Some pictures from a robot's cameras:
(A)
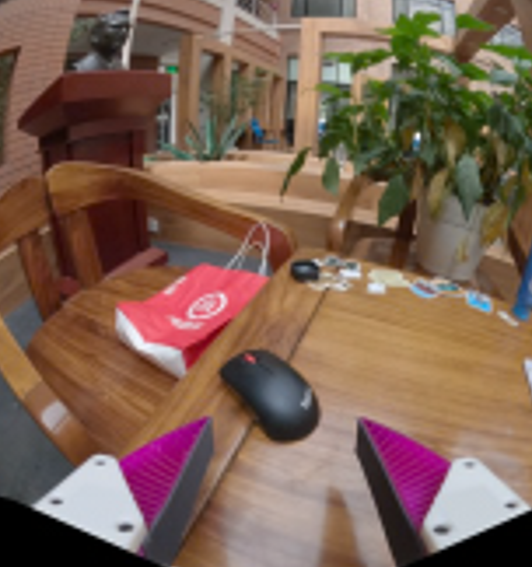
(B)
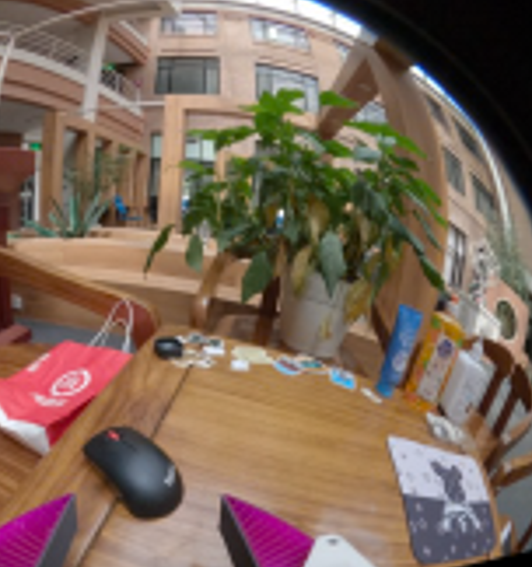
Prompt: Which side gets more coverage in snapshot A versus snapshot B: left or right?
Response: left

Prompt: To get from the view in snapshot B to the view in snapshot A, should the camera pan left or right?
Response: left

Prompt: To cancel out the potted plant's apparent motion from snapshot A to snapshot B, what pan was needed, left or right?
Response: left

